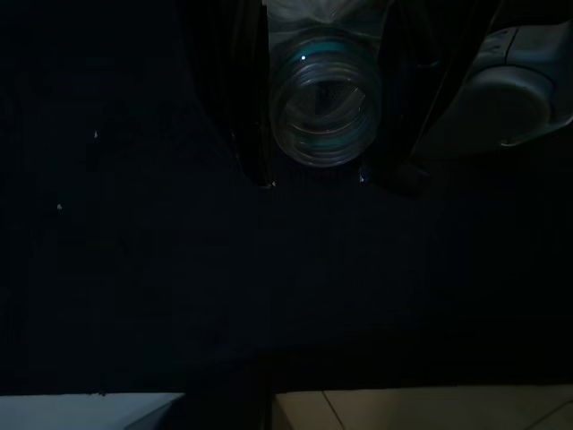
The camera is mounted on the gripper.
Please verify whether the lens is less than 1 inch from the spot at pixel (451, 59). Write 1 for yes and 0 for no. 0
